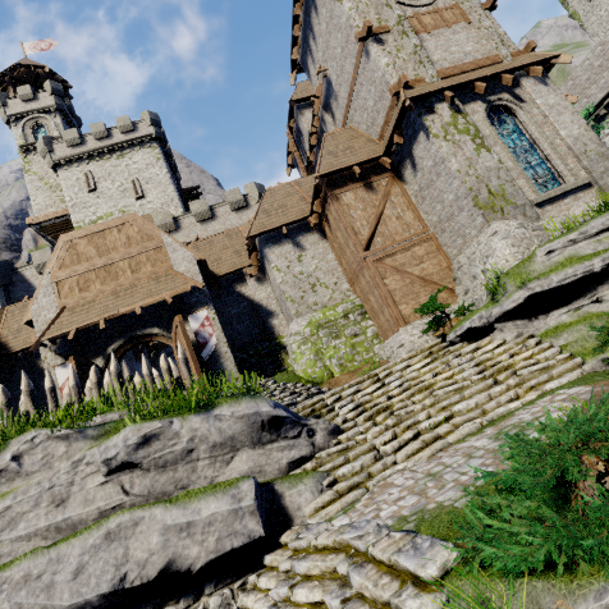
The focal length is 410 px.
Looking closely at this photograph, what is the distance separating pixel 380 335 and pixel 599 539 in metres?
14.0

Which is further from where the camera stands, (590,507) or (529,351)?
(529,351)

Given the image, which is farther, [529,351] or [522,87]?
[522,87]

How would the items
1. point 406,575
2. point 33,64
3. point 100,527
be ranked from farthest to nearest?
1. point 33,64
2. point 100,527
3. point 406,575

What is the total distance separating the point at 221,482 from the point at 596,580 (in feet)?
20.6

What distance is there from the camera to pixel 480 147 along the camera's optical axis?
12.9 m

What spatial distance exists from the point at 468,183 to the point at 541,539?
463 inches

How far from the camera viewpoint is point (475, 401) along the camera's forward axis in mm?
9288

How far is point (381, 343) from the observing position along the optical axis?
54.2 ft

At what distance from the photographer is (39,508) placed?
7.79m

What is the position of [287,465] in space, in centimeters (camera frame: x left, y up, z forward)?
(32, -332, 901)

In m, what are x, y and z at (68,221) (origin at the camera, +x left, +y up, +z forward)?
(23.51, 8.50, 42.16)

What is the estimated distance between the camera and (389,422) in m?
9.72

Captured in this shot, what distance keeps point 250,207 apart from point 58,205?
2172 centimetres

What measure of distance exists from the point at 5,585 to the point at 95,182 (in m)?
40.8

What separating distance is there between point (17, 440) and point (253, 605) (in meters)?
5.21

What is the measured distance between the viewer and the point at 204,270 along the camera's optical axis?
18.3 m

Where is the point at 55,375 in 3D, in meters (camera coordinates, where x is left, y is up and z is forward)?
(9.10, -2.51, 16.07)

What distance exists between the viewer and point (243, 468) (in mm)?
8674

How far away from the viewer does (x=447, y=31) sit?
14.7 m

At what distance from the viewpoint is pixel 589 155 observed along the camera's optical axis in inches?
517

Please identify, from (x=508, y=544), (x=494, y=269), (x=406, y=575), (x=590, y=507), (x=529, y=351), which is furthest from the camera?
(x=494, y=269)
